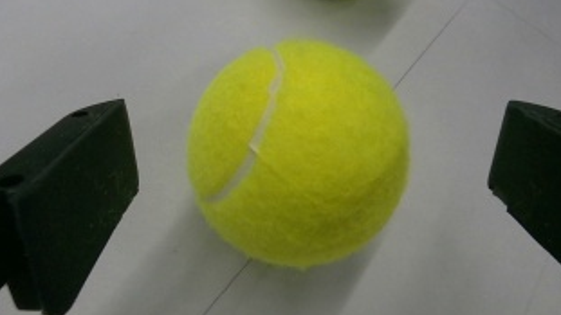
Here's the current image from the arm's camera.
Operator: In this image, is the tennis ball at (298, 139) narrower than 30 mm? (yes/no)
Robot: No.
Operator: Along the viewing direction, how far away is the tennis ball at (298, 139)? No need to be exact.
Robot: Estimated at 9 cm.
